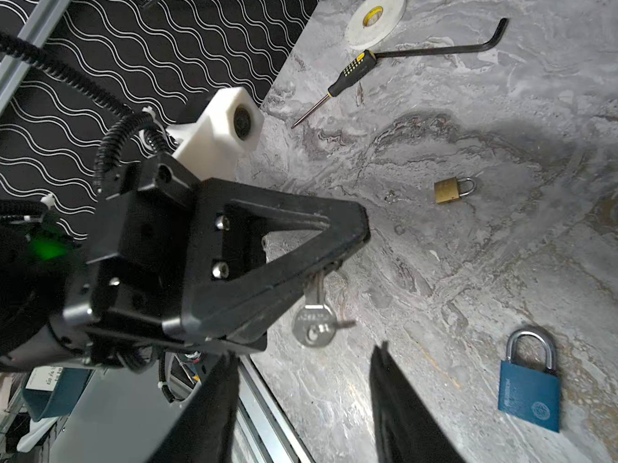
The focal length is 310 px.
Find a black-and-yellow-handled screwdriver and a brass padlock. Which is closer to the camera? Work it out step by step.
Black-and-yellow-handled screwdriver: pixel (363, 64), depth ~ 50.2 cm
Brass padlock: pixel (449, 192), depth ~ 33.5 cm
Compare the depths: 33.5 < 50.2
Answer: brass padlock
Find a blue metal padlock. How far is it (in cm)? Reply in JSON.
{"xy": [528, 399], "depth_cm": 23.0}
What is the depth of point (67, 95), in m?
0.563
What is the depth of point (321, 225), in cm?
14.4
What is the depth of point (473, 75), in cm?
38.6
